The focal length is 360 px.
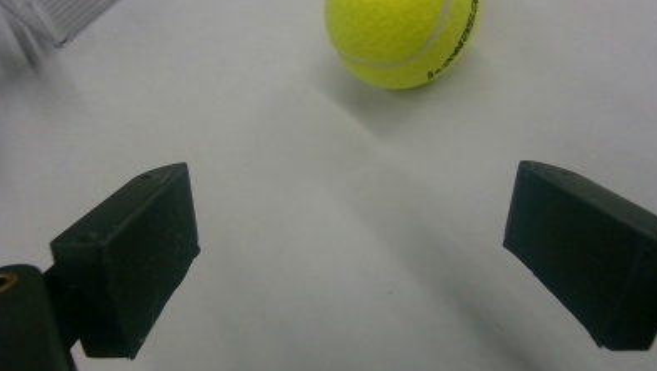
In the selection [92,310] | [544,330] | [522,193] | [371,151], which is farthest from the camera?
[371,151]

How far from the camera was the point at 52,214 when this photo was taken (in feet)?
0.71

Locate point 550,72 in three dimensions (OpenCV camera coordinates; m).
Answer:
(0.102, -0.052, 0.167)

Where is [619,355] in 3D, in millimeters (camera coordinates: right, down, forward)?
(96, 56, 120)

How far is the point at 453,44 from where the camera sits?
145 millimetres

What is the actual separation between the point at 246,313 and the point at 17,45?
325 mm

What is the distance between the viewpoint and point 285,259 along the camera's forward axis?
16.4 cm

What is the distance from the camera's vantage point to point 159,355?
0.16 m

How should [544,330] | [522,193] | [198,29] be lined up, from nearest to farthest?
[522,193], [544,330], [198,29]

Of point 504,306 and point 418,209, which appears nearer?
point 504,306

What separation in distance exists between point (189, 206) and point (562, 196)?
8.6 centimetres

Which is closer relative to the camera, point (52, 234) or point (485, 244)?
point (485, 244)

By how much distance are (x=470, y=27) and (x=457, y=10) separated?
0.01 metres

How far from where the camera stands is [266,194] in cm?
18.0

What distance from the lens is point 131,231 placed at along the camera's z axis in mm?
68

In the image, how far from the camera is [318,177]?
17.7 centimetres

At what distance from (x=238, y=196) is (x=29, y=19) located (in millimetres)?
240

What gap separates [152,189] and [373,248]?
100 mm

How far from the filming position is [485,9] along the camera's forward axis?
0.626 feet

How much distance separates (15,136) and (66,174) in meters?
0.07

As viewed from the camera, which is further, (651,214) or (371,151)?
(371,151)

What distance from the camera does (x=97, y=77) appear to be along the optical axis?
25.8 centimetres

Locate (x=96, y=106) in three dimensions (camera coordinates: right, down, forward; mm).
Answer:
(-159, -54, 245)
